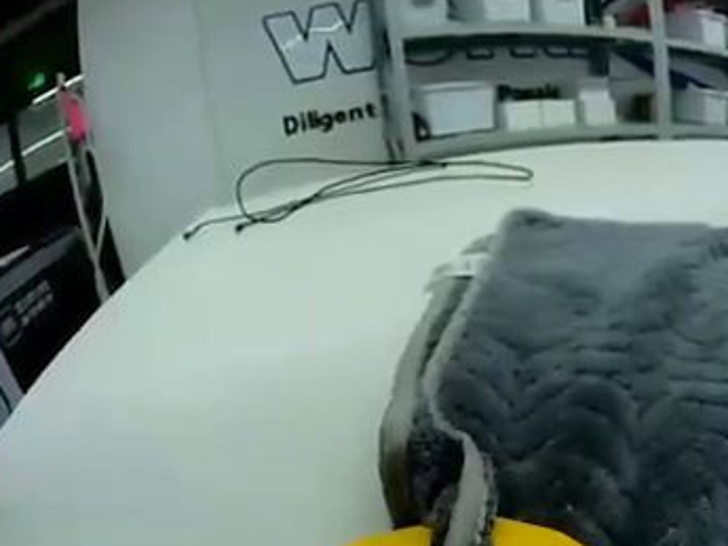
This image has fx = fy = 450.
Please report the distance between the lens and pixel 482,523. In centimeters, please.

8.8 centimeters

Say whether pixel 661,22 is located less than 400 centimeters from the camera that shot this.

Yes

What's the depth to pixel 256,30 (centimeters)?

229.4 centimeters

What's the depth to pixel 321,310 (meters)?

0.299 meters

